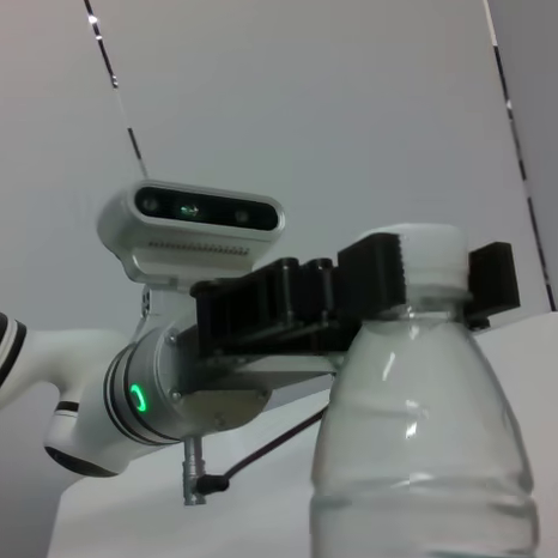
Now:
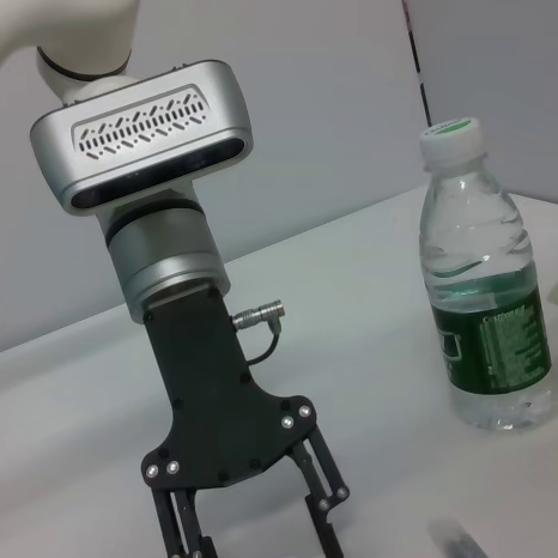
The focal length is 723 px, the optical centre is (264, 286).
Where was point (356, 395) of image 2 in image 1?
out of view
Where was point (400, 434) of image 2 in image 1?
out of view
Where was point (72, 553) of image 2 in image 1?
out of view
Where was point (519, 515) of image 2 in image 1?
out of view
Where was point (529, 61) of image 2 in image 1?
out of view
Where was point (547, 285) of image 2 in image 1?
out of view
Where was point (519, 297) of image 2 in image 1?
out of view
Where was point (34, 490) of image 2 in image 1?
out of view
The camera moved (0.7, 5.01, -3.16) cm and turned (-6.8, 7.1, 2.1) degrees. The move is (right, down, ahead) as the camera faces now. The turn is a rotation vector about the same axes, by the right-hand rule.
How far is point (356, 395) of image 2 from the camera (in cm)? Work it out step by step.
Same point in image 1: out of view, so can't triangulate
Depth ≈ 50.9 cm
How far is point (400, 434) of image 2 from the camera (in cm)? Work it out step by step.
Same point in image 1: out of view, so can't triangulate
Depth ≈ 45.4 cm
